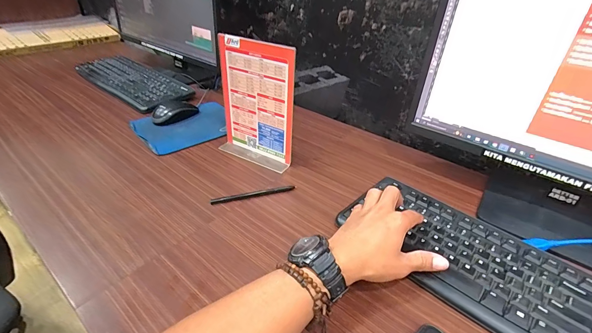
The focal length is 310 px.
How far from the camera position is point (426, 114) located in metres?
0.52

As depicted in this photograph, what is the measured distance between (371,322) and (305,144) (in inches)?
15.11

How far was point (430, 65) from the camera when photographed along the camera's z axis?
48.5cm

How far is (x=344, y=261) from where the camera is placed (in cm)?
30.7

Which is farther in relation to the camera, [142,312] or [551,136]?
[551,136]

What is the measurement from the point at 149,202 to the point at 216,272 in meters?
0.17

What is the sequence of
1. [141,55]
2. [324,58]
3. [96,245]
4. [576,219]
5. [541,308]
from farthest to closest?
[141,55]
[324,58]
[576,219]
[96,245]
[541,308]

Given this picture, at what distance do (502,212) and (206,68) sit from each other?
92.7 cm

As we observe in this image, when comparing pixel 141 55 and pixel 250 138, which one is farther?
pixel 141 55

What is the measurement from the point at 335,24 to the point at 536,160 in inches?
18.48

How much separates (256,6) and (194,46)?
0.20 meters

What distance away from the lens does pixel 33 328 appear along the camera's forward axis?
110.2 centimetres

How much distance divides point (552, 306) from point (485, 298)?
0.225 ft

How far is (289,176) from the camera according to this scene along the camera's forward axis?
1.799ft

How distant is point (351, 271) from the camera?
1.015 ft

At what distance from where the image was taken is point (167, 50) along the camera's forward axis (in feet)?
3.08

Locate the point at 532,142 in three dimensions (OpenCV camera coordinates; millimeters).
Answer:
(336, -34, 438)

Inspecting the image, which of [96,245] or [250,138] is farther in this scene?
[250,138]

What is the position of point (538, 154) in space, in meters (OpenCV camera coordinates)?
(0.345, -0.017, 0.439)

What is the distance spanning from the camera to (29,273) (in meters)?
1.23

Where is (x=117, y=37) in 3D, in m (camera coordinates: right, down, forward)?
(-0.793, -0.571, 1.366)

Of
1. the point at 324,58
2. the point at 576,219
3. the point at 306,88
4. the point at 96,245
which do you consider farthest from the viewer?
the point at 306,88

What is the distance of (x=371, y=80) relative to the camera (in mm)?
686
